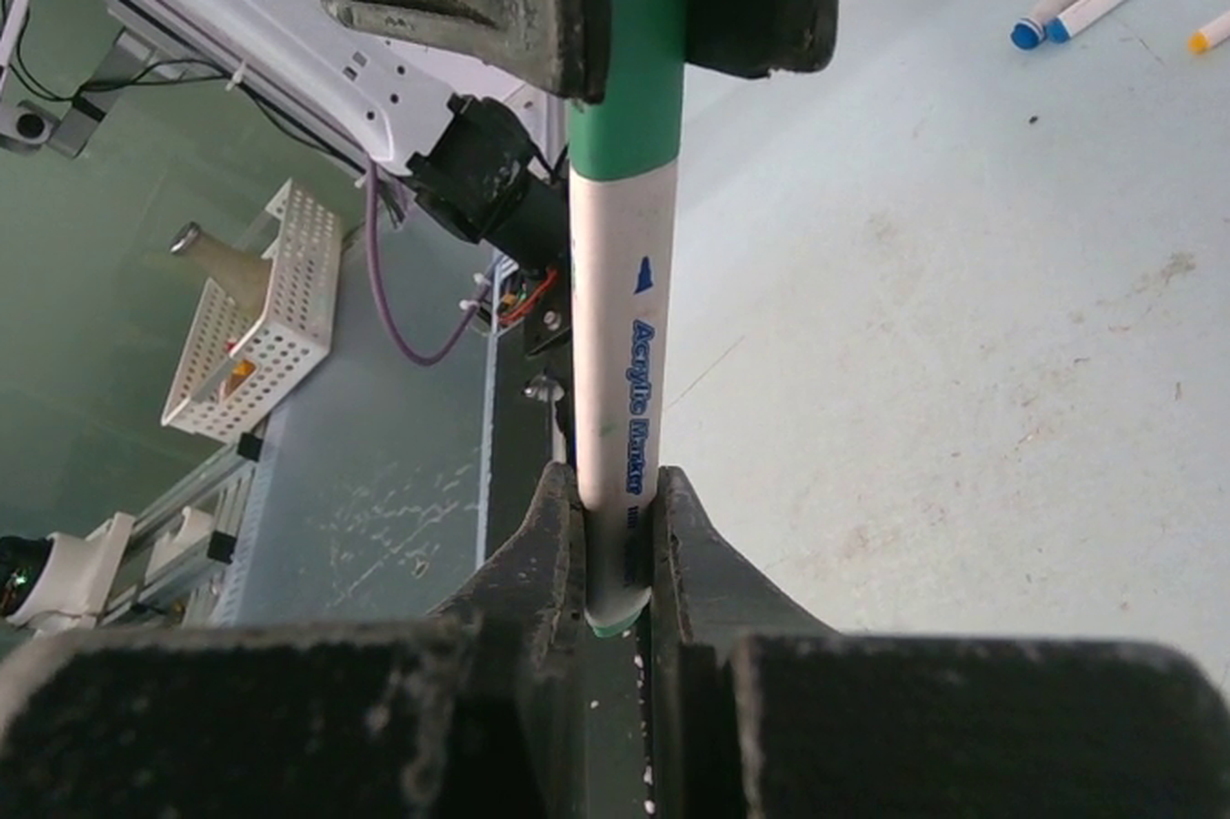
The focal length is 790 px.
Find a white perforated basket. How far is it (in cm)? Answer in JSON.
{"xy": [284, 344], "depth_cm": 83.9}
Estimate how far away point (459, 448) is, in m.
0.597
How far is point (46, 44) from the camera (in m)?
0.785
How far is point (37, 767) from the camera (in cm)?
3.1
